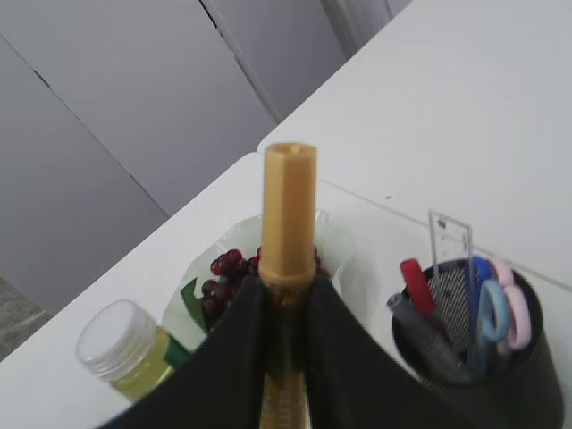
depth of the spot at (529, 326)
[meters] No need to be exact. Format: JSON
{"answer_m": 0.23}
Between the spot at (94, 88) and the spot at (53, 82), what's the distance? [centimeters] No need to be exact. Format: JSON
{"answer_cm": 9}
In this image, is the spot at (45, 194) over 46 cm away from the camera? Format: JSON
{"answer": true}
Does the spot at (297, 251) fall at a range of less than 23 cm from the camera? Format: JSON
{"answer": true}
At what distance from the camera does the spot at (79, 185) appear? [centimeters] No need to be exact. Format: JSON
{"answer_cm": 116}
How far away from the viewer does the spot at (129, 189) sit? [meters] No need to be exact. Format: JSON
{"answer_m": 1.22}
